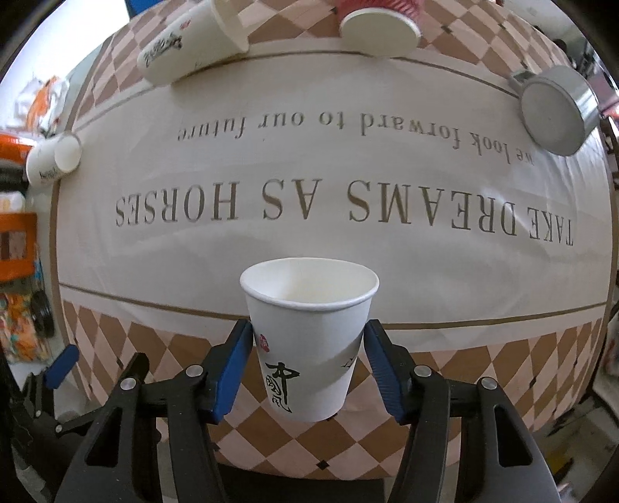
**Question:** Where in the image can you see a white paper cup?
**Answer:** <310, 340>

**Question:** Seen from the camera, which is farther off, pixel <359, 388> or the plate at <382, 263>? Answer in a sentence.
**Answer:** I don't see any plate in this image.

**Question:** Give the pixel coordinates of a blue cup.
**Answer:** I can't see the blue cup here.

